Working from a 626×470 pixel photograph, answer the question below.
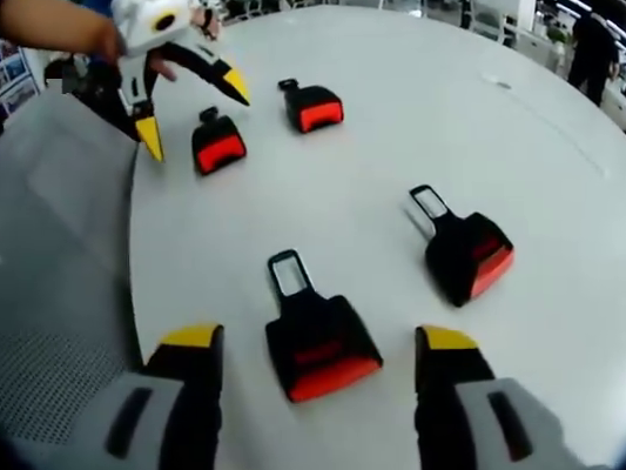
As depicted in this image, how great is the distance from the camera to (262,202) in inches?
7.67

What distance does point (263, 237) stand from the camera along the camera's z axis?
176mm

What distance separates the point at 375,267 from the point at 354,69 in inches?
13.28

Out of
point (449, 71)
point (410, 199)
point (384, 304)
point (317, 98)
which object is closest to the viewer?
point (384, 304)

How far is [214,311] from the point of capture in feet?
0.489

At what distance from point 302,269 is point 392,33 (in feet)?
2.355

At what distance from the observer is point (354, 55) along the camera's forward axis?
0.378 m

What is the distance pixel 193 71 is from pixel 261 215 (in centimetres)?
20.6

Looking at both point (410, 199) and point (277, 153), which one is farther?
point (277, 153)

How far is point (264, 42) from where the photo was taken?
0.532m

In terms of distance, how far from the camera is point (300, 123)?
0.748 feet

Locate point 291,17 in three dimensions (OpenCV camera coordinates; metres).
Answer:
(-0.098, -1.052, 0.853)

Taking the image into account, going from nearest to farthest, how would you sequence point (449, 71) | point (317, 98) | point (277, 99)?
point (317, 98)
point (277, 99)
point (449, 71)

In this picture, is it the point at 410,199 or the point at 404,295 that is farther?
the point at 410,199

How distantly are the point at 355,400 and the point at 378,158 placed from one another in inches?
7.44

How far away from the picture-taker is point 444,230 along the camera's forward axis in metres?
0.140

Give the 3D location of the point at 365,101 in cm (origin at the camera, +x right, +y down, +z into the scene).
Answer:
(6.6, -16.2, 26.8)

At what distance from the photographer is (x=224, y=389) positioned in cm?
12.1

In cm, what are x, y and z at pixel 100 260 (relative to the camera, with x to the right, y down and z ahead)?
(-19.8, 2.7, 16.8)

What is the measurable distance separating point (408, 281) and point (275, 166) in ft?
0.488

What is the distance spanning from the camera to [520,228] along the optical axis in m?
0.152

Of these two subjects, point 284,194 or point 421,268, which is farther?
point 284,194

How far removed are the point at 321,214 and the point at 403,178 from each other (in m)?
0.077
